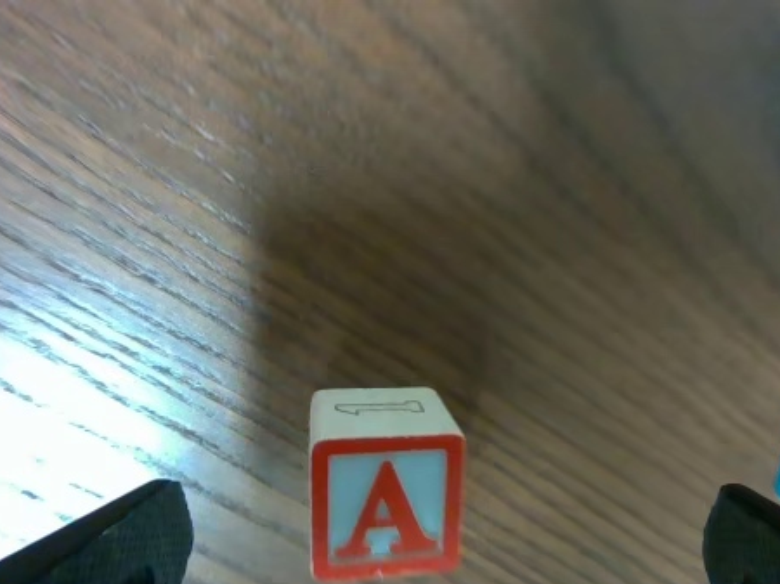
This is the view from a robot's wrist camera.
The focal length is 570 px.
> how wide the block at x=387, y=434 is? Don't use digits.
Three centimetres
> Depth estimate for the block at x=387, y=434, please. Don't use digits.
Eleven centimetres
